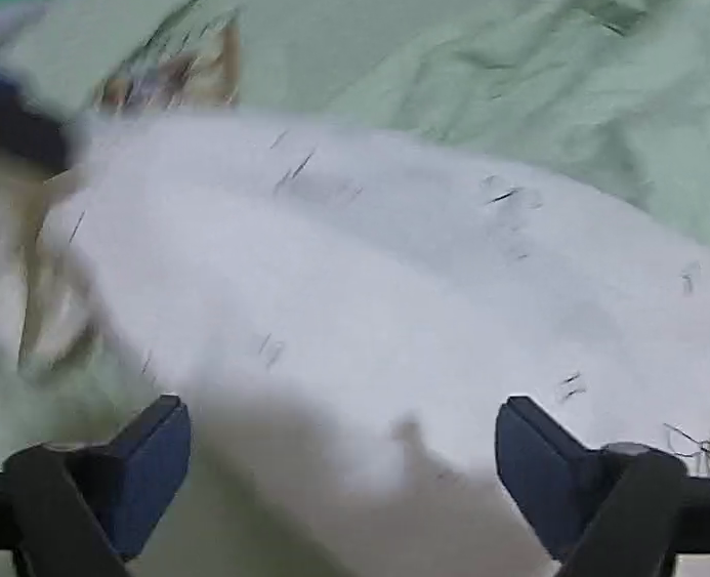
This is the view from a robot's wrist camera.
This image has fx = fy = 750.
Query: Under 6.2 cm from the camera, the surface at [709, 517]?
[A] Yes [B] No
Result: B
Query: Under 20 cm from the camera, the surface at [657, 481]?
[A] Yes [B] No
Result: A
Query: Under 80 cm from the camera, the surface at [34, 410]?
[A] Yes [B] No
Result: A
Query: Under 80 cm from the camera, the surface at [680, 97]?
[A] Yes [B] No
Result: A
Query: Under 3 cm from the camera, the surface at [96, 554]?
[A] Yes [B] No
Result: B
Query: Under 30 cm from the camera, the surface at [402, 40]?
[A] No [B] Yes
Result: A
